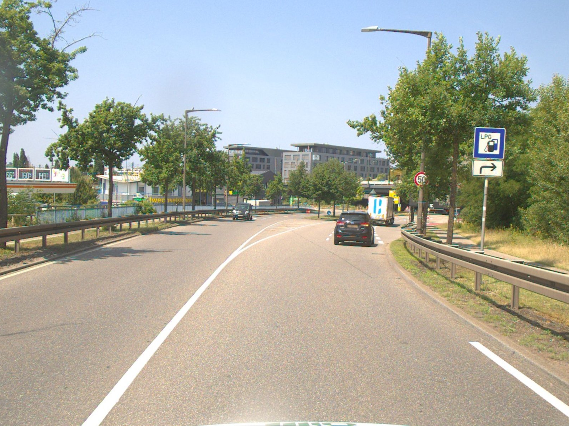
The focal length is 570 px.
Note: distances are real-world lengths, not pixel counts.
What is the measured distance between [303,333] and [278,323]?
546 mm

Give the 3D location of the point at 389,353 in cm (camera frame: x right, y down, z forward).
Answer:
(115, 146, 629)

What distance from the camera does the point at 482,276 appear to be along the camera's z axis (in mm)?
11036

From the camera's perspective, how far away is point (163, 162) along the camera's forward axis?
40.3 meters

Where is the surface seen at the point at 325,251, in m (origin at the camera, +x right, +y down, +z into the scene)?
(1.54, 1.40, 21.59)

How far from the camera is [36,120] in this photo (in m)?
16.1

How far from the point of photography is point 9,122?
15.3 metres

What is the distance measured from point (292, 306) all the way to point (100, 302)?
10.0ft

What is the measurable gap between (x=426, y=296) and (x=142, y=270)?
21.4 feet

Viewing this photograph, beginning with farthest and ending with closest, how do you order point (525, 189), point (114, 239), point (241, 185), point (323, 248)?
1. point (241, 185)
2. point (525, 189)
3. point (323, 248)
4. point (114, 239)

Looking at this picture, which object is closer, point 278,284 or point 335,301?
point 335,301

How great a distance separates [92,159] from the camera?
25.6 m

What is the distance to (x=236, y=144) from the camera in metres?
71.1

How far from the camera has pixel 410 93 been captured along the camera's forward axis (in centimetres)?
1605

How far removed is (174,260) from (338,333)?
968 cm

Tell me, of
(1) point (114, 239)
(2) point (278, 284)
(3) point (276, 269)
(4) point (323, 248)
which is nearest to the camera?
(2) point (278, 284)

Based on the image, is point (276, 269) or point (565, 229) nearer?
point (276, 269)

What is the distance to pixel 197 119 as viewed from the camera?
176 feet

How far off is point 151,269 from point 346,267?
5.33 m

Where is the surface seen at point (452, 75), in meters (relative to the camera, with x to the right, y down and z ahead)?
(4.52, -3.53, 15.46)

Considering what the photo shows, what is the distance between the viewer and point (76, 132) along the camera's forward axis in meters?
25.3

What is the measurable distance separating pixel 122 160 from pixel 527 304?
22.6 metres

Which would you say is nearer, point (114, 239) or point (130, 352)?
point (130, 352)
